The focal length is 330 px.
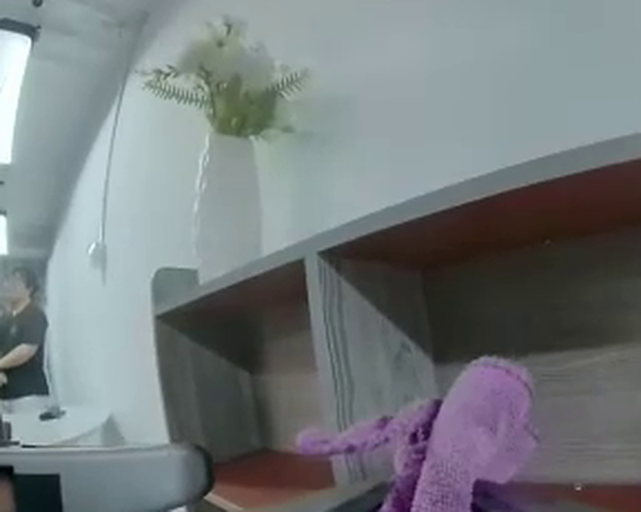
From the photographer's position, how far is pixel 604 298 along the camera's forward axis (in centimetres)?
18.9

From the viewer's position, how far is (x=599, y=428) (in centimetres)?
17.3

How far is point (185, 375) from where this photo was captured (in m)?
0.43

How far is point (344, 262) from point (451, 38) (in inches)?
11.16

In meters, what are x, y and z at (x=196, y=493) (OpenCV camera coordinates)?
(-0.058, 0.094, 0.122)

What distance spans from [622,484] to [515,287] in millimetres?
188

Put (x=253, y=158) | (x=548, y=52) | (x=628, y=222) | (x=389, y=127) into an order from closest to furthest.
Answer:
(x=628, y=222), (x=548, y=52), (x=389, y=127), (x=253, y=158)

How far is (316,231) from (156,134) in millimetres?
749

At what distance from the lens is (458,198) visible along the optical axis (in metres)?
0.16

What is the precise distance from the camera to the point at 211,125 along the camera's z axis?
405 mm

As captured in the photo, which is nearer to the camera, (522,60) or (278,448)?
(522,60)

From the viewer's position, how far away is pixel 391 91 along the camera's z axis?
0.37 metres

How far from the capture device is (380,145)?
36.8 cm

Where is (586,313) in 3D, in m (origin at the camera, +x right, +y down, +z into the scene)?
(0.199, 0.039, 0.197)

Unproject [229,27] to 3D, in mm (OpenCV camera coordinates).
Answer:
(-120, -271, 387)

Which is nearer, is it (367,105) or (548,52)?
(548,52)

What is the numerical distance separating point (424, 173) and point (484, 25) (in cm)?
17.6

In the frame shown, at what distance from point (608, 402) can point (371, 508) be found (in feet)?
0.73

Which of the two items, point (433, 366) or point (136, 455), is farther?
point (433, 366)

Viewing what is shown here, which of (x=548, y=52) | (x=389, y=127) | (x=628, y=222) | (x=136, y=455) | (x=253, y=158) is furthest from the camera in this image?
(x=253, y=158)

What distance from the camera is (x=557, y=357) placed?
0.685 ft

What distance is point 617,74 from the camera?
0.651 ft

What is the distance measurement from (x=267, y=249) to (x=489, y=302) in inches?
12.63
